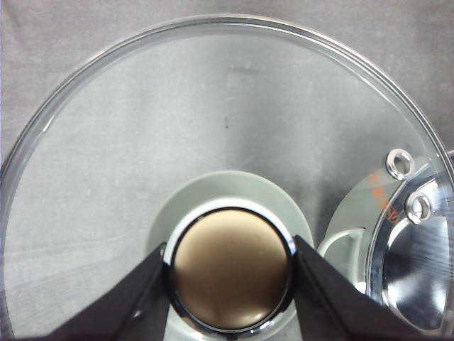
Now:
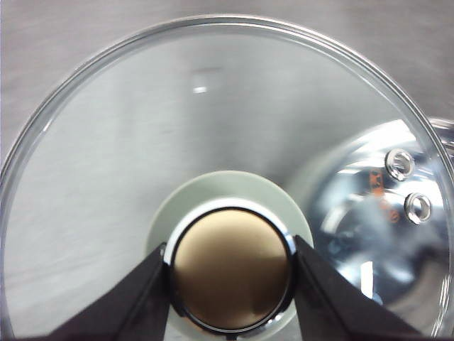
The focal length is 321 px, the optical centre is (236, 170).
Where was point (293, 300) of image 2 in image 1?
on the gripper
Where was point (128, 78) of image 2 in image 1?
[201, 69]
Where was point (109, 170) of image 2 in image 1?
[174, 157]
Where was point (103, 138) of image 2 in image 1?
[172, 125]
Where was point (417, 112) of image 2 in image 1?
moved
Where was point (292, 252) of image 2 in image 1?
on the gripper
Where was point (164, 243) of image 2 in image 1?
on the gripper
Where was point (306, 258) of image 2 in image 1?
on the gripper
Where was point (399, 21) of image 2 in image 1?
out of view
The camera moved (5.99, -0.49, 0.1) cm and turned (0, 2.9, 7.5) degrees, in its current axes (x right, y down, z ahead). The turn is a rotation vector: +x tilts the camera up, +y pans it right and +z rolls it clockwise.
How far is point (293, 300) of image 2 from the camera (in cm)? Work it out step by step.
Match in image 1: it moves with the camera, so can't triangulate
Estimated depth ≈ 11.4 cm
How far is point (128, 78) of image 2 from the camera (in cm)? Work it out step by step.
Match in image 1: (201, 69)
Lens distortion: small
With the camera's turn undone = (201, 69) rotated by (0, -2.9, -7.5) degrees = (171, 75)
Disparity in x = 171 − 128 = 43 px
Pixels from centre = 171 − 236 = -65 px
Depth = (focal length × move right − pixels from centre × move ahead) ÷ disparity = (321 × 5.99 − (-65) × 0.1) ÷ 43 = (1922.79 − (-6.5)) ÷ 43 = 1929.29 ÷ 43 = 44.9 cm
